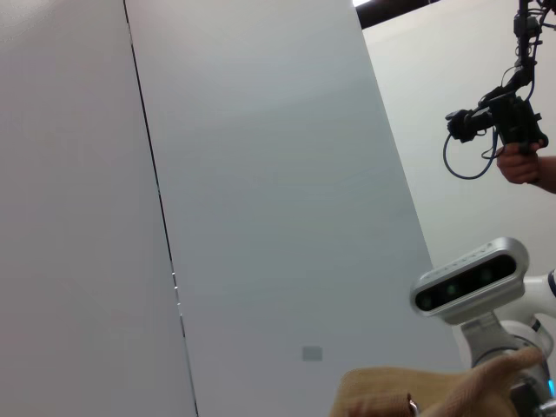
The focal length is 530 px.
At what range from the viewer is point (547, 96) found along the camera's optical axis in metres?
2.150

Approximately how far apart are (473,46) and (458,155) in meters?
0.797

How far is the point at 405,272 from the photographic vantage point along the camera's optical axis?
0.775 m

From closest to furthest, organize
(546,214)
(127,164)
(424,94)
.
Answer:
(127,164) < (546,214) < (424,94)

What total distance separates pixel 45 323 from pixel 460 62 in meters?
2.393

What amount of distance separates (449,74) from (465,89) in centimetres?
11.7

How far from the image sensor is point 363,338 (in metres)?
0.783

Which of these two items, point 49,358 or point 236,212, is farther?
point 236,212

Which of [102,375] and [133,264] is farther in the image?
[133,264]

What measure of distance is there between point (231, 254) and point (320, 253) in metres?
0.147

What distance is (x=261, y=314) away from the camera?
0.832 meters

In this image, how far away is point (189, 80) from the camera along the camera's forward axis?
92.1 cm

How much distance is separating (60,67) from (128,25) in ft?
0.864

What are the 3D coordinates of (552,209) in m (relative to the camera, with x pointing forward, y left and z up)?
(1.958, -1.025, 0.004)

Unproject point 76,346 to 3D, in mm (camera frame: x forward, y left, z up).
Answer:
(633, 231, -161)

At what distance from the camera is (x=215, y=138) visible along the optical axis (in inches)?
35.13

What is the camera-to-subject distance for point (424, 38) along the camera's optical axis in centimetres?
264.8

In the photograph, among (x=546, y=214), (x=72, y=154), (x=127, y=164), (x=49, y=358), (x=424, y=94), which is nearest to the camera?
(x=49, y=358)

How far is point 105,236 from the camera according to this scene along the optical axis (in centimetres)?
74.2

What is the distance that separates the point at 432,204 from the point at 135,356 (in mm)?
1577

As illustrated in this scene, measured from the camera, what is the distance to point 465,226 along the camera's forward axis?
206.1 centimetres

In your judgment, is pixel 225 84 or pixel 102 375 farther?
pixel 225 84

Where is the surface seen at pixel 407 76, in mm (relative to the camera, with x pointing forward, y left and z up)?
(2622, -668, 661)
